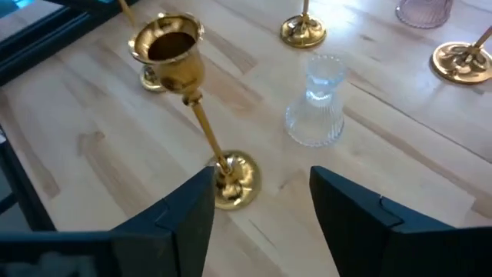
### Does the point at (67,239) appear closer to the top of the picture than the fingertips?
No

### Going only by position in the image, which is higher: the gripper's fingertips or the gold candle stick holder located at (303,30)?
The gold candle stick holder located at (303,30)

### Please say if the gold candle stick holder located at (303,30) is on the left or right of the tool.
Right

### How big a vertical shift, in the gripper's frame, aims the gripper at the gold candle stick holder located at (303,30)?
Up by 73 millimeters

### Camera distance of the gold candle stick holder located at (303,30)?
354 millimeters

